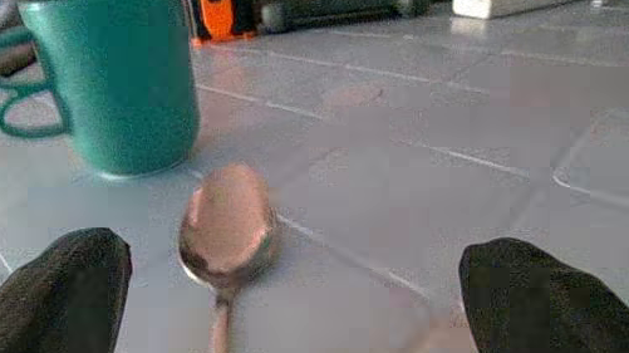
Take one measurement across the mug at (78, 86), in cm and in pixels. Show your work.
True size ≈ 9.0 cm
Endpoints: (12, 95), (191, 71)
Apparent size = sqrt((191 - 12)^2 + (95 - 71)^2) = 181 px
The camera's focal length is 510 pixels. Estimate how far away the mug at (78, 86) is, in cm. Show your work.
Distance from the camera = focal length * true size / apparent size = 510 * 9.0 / 181 = 25.4 cm
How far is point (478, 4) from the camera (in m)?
0.549
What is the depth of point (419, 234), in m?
0.204
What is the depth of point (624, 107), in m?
0.295
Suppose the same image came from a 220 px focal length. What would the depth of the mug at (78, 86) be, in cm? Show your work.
Distance from the camera = focal length * true size / apparent size = 220 * 9.0 / 181 = 10.9 cm
